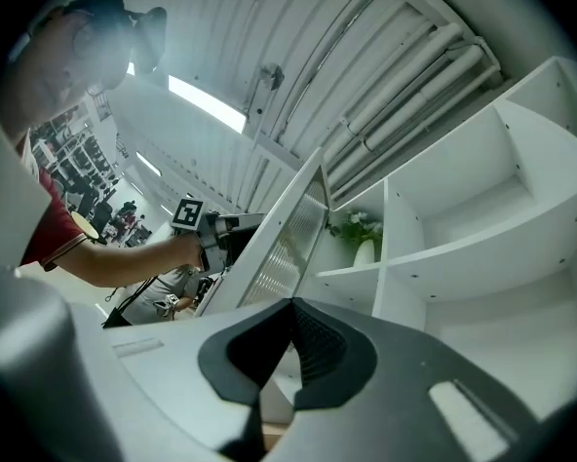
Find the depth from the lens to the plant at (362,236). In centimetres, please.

Roughly 51.9 cm.

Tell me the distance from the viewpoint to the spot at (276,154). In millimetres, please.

Roughly 1466 mm.

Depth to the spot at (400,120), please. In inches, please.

Roughly 23.5 in.

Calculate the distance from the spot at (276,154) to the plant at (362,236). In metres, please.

Roughly 1.331 m.

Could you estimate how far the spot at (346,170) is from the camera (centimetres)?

Roughly 103.9 cm.

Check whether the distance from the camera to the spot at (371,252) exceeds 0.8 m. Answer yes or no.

No.

